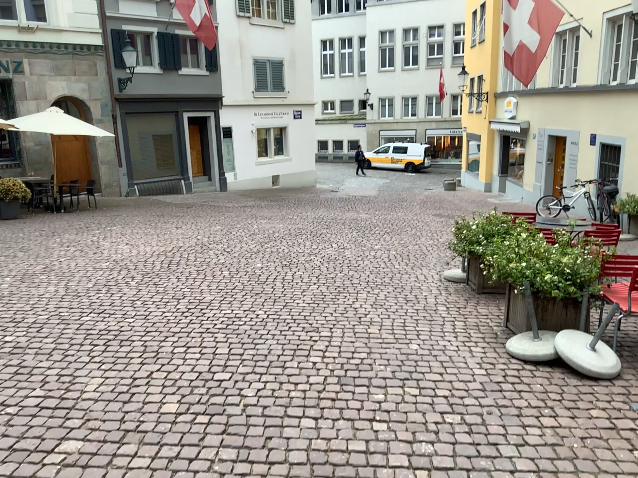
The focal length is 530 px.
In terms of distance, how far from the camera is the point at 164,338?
4.40 metres

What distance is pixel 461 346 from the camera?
434 centimetres

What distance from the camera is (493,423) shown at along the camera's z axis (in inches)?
120

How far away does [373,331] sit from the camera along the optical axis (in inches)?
185

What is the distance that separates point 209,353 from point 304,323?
1.06 m

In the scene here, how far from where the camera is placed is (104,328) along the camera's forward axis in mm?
4648

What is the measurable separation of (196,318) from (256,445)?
234 cm

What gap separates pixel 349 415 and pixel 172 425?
101cm

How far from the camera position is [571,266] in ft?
13.7

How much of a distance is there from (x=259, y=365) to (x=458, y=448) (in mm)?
1596

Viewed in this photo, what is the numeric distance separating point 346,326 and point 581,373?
1.92 metres

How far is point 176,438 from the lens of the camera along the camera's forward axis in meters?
2.82

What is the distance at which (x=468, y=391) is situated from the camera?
349 cm

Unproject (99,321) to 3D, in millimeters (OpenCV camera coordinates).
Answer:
(-1966, 754, 4871)

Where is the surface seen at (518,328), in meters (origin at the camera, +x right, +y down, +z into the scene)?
(1.67, 0.73, 4.32)

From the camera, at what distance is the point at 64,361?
388 cm

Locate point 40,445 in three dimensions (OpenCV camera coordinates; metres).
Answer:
(-1.40, 1.06, 2.71)

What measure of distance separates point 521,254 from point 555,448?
1.98 m
